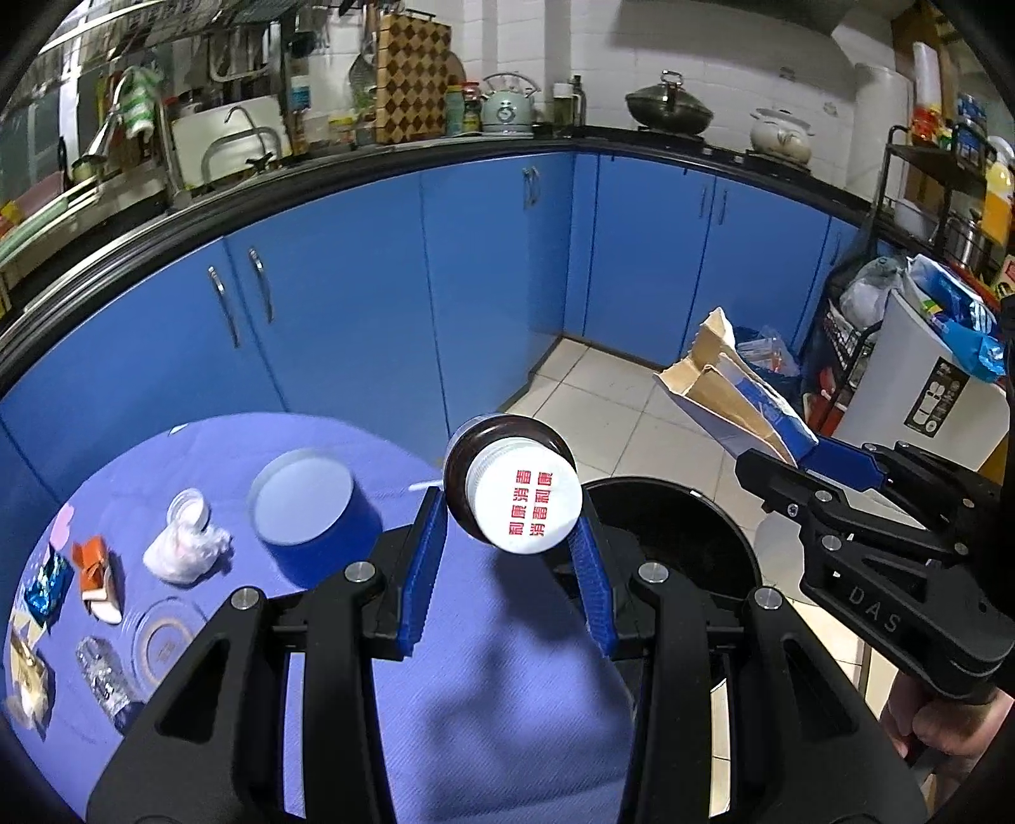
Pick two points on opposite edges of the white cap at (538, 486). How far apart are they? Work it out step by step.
Real size ≈ 2.8 cm
Opposite edges: (476, 518), (574, 469)
Apparent size = √((574 − 476)² + (518 − 469)²) = 110 px
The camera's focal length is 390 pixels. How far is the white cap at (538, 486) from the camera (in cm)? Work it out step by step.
Depth = focal length × real size / apparent size = 390 × 2.8 / 110 = 9.9 cm
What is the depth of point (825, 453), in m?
0.13
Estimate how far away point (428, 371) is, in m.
0.84
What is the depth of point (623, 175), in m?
1.01
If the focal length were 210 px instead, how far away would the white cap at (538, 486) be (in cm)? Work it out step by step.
Depth = focal length × real size / apparent size = 210 × 2.8 / 110 = 5.3 cm
